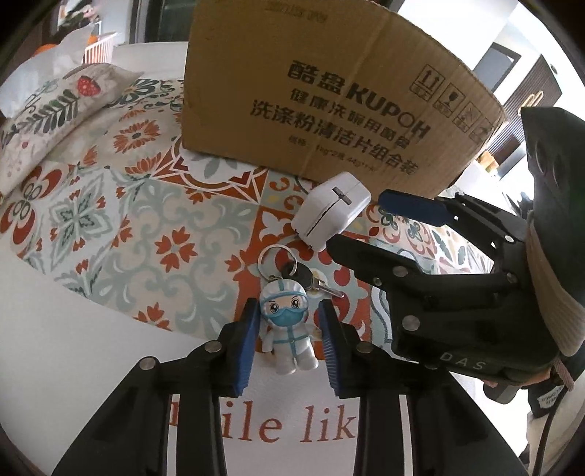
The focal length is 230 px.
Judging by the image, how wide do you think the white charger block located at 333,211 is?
The breadth of the white charger block located at 333,211 is about 1.2 in.
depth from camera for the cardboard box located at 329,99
From the lens, the cardboard box located at 329,99 is about 4.6 in away.
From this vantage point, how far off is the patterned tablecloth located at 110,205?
The patterned tablecloth located at 110,205 has a depth from the camera of 4.9 in.
